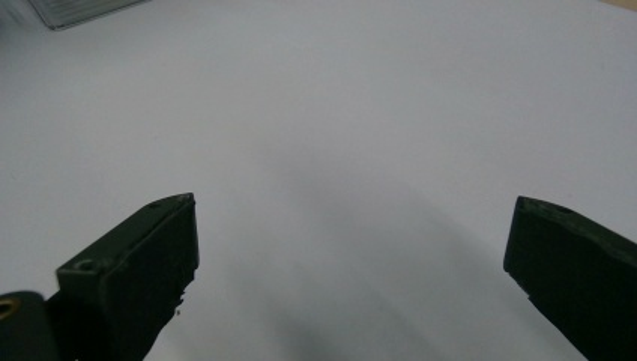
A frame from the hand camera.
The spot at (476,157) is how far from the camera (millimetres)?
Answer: Somewhere near 178 mm.
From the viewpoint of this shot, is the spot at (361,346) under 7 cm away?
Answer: No.
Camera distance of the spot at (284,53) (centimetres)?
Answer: Maybe 24.1 cm.
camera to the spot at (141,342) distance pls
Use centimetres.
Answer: The spot at (141,342) sits about 6.4 cm away.
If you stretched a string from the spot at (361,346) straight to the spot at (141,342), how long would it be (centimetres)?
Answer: I get 8.3 cm.
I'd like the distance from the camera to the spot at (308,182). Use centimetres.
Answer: Its depth is about 16.9 cm.
